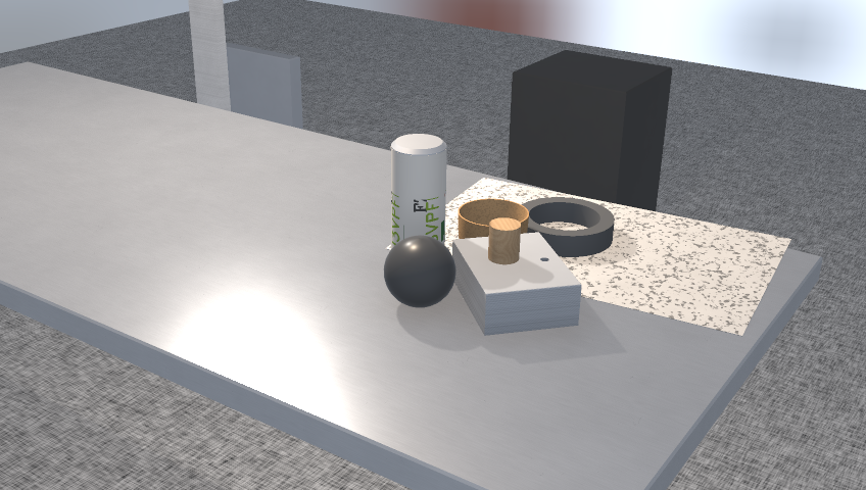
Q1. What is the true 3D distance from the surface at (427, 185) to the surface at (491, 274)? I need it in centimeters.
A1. 10.7 cm

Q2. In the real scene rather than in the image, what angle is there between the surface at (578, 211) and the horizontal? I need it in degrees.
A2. 90°

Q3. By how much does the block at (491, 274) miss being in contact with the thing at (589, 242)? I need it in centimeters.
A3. 3.8 cm

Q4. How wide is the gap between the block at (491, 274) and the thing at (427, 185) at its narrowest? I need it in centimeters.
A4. 1.2 cm

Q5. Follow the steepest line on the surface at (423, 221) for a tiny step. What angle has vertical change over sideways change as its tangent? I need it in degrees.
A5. 90°

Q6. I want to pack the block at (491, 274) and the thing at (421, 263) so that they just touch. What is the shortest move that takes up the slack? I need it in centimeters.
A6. 1.0 cm

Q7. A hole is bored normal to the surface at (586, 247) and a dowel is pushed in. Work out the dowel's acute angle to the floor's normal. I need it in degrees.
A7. 90°

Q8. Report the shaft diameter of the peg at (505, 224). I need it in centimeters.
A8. 2.9 cm

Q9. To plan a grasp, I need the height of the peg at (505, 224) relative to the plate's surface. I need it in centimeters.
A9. 3.4 cm

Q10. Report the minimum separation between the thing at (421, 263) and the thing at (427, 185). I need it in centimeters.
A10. 1.3 cm

